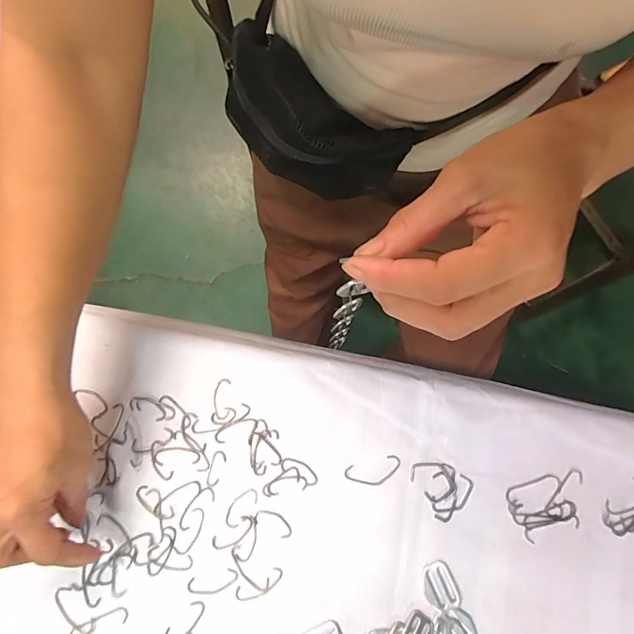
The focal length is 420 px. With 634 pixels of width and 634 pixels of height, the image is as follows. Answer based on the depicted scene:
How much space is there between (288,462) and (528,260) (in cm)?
25.2

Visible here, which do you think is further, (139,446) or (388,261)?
(139,446)

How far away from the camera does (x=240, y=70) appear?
34.9cm

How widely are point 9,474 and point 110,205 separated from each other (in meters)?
0.181

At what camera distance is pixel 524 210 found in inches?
6.54

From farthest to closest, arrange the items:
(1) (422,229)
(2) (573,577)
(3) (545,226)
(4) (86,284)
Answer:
(2) (573,577), (4) (86,284), (1) (422,229), (3) (545,226)

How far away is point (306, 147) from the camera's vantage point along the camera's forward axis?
1.143 ft

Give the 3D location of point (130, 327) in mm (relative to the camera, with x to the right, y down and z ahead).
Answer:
(-162, 9, 362)

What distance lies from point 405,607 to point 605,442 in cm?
20.6

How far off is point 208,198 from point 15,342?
104.6cm

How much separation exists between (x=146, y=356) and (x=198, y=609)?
20.1 cm

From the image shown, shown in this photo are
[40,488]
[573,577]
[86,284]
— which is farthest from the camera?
[573,577]

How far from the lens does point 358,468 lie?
0.341 metres

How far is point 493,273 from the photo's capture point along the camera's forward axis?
0.166m

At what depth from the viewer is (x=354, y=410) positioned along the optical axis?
352 mm

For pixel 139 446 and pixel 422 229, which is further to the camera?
pixel 139 446

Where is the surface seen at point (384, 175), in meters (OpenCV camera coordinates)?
(0.064, -0.135, 0.396)

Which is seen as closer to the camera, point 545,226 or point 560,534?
point 545,226

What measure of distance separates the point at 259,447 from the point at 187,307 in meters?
0.913

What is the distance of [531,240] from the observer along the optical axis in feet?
0.525

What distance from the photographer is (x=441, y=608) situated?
32.1cm

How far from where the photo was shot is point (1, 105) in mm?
238

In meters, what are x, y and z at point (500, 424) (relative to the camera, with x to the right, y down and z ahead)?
(0.153, 0.089, 0.351)
